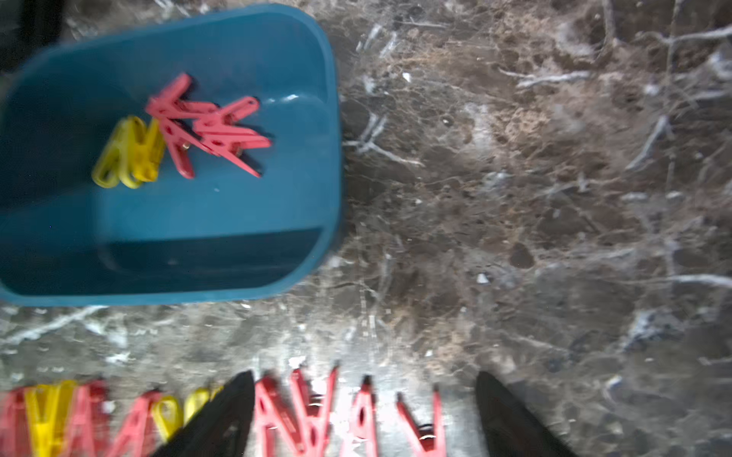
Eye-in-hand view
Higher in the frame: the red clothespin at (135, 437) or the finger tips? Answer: In the frame, the finger tips appear higher than the red clothespin at (135, 437).
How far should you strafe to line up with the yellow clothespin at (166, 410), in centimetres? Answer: Relative to the jaws, the side-to-side position of the yellow clothespin at (166, 410) is 15.0 cm left.
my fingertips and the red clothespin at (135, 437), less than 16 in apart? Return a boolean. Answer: true
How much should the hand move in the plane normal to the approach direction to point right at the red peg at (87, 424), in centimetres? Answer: To center the red peg at (87, 424) on the tool axis, the gripper moves 21.7 cm left and 12.6 cm down.
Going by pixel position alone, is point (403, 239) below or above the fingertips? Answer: In the photo, point (403, 239) is above the fingertips.
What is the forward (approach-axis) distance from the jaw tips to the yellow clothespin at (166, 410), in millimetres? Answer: The approach depth from the fingertips to the yellow clothespin at (166, 410) is about 55 mm.
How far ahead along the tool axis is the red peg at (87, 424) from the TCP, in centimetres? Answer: The approach depth from the fingertips to the red peg at (87, 424) is about 5.4 cm.
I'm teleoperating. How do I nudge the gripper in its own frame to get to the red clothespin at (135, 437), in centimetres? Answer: The fingertips will meet the red clothespin at (135, 437) after a gripper-frame move of 17.3 cm left, 12.7 cm down and 4.6 cm forward.
